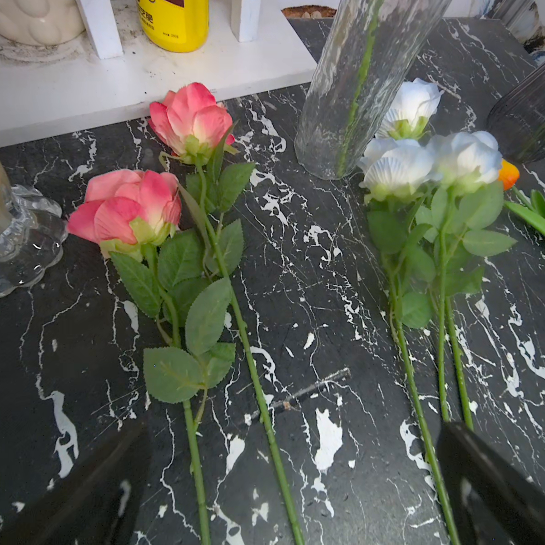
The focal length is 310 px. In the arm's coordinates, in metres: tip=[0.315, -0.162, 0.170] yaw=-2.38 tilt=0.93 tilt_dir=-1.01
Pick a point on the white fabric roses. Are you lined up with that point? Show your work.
White fabric roses: at (393, 170)
Where the gripper would land, going straight down: (244, 427)
Error right in the image ≈ 0.128 m
Error up in the image ≈ 0.217 m
Image right, in the arm's axes = (cos(yaw), sin(yaw)) = (cos(-2.38), sin(-2.38)) = (-0.724, -0.690)
Image up, in the arm's axes = (-sin(yaw), cos(yaw)) = (0.690, -0.724)
Move = error right × image right + error up × image up = 0.128 × (-0.724, -0.690) + 0.217 × (0.690, -0.724) = (0.057, -0.245) m
New position = tip + move = (0.315, -0.162) + (0.057, -0.245) = (0.372, -0.407) m
Length of the move = √(0.057² + (-0.245)²) = 0.252 m
Lined up (within 0.02 m)? 0.252 ≥ 0.02, so no
